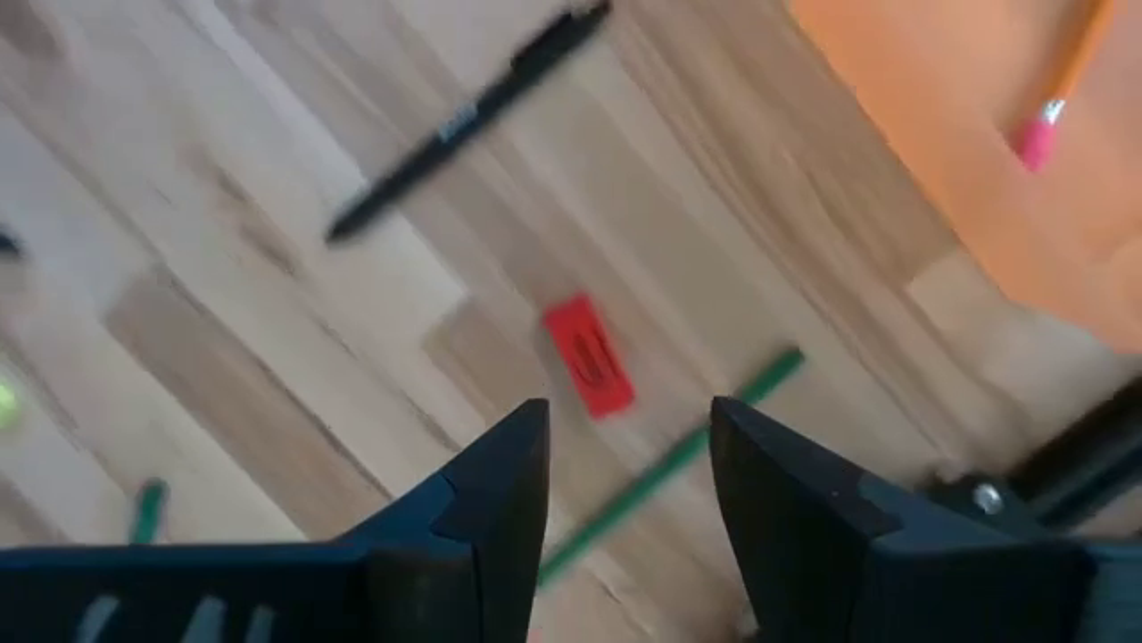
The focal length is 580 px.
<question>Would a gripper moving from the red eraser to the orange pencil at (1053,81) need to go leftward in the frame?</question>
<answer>no</answer>
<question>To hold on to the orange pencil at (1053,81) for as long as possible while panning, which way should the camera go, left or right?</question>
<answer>right</answer>
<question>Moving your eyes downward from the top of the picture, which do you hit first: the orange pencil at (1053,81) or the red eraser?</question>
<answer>the orange pencil</answer>
